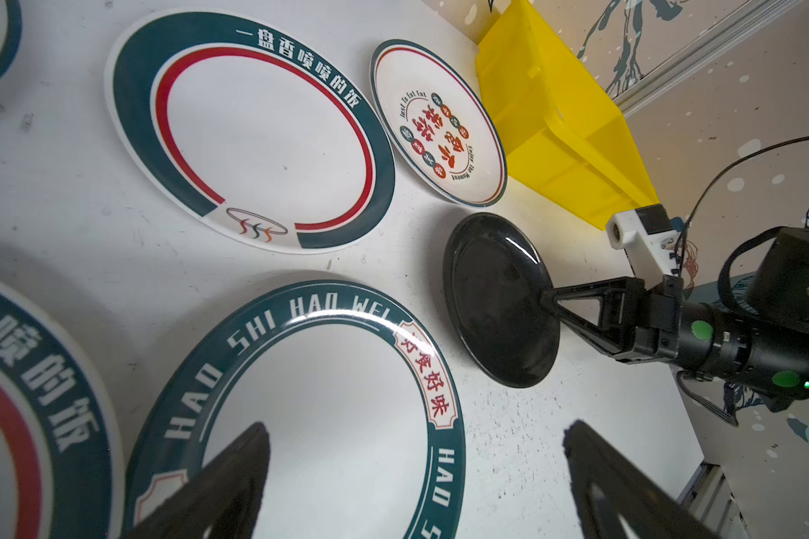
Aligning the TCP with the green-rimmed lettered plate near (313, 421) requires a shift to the left.
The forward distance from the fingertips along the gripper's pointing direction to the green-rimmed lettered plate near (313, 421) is 2 inches.
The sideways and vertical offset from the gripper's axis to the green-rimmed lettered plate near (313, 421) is 2 inches left and 3 inches down.
